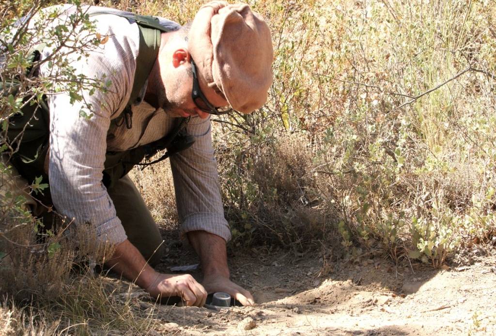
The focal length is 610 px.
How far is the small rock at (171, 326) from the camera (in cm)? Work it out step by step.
Endpoints: (163, 327), (178, 326)
Actual size: about 6.3 cm
Size in the image = sqrt((178 - 163)^2 + (327 - 326)^2) = 15 px
Depth = focal length * actual size / size in the image = 610 * 6.3 / 15 = 256.2 cm
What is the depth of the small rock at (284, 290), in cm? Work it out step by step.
Endpoints: (274, 289), (292, 291)
Actual size: about 10.3 cm
Size in the image = sqrt((292 - 274)^2 + (291 - 289)^2) = 18 px
Depth = focal length * actual size / size in the image = 610 * 10.3 / 18 = 349.1 cm
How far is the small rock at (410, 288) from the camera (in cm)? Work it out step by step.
Endpoints: (401, 289), (423, 284)
Actual size: about 11.7 cm
Size in the image = sqrt((423 - 401)^2 + (289 - 284)^2) = 23 px
Depth = focal length * actual size / size in the image = 610 * 11.7 / 23 = 310.3 cm
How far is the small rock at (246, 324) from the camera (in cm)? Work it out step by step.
Endpoints: (238, 323), (256, 323)
Actual size: about 8.1 cm
Size in the image = 256 - 238 = 18 px
Depth = focal length * actual size / size in the image = 610 * 8.1 / 18 = 274.5 cm
